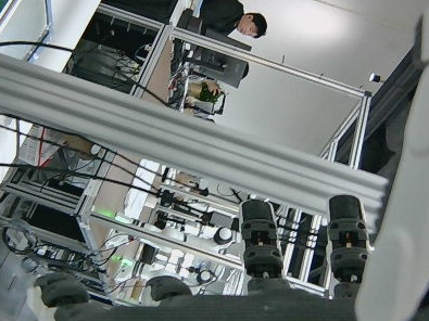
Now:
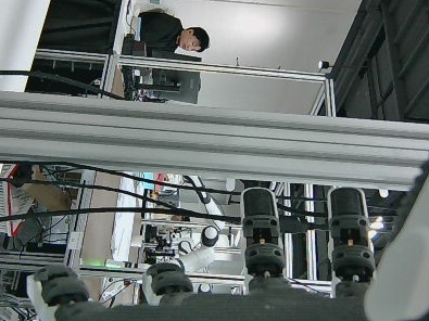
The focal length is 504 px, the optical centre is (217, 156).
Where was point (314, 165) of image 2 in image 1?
[272, 185]
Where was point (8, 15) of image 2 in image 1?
out of view
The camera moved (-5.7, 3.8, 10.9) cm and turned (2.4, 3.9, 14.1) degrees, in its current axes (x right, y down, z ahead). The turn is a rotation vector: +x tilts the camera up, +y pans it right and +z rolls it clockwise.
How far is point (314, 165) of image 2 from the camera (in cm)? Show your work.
In image 1: (272, 185)
Lens distortion: small
Corrected for the turn = (272, 185) rotated by (-2.4, -3.9, -14.1) degrees = (246, 196)
Disparity in x = 246 - 314 = -68 px
Pixels from centre = 246 - 217 = 29 px
Depth = (focal length * move right - pixels from centre * move ahead) / disparity = (504 * (-5.7) - 29 * 10.9) / (-68) = (-2872.8 - 316.1) / (-68) = -3188.9 / (-68) = 46.9 cm
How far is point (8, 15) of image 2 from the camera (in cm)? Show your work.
In image 1: out of view, so can't triangulate
Depth: about 109.5 cm
